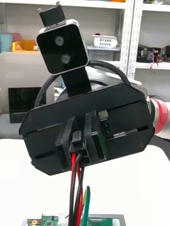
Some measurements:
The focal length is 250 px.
**Question:** Camera-wise, point (160, 48) or point (23, 225), which is closer?
**Answer:** point (23, 225)

**Question:** Camera-wise, point (132, 93) or point (45, 184), which is closer?
**Answer:** point (132, 93)

**Question:** Camera-wise, point (88, 99) or point (168, 78), which is closer?
**Answer:** point (88, 99)

**Question:** I'd like the distance from the camera to point (52, 105).
**Answer:** 22.4 cm

